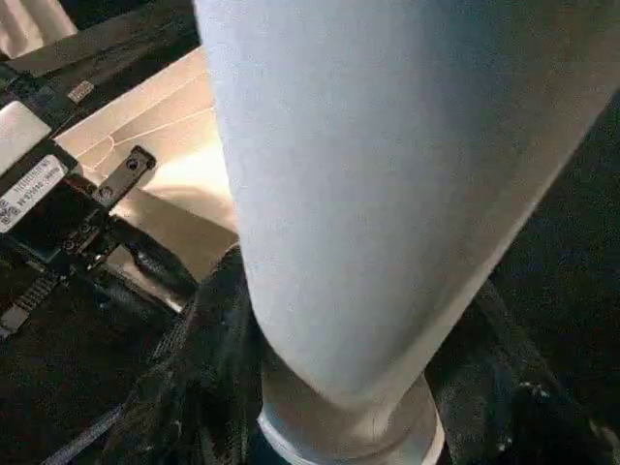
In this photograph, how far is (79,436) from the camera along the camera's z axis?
0.553 feet

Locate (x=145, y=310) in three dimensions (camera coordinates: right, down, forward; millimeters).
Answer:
(-92, 42, 215)

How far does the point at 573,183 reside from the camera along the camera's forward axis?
0.240 m

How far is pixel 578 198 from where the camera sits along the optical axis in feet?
0.756

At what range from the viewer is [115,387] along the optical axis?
18.4 centimetres

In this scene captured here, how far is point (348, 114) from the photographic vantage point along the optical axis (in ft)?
0.131

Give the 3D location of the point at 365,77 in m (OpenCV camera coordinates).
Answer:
(0.005, -0.015, 0.038)

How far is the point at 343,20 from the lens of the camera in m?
0.035

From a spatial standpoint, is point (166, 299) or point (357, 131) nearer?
point (357, 131)

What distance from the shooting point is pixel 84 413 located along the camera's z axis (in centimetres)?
17.6

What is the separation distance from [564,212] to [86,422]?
0.891 ft

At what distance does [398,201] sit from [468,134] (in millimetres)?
10

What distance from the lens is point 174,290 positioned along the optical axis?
0.726ft

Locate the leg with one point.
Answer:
(368, 194)

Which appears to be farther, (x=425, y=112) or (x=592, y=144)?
(x=592, y=144)
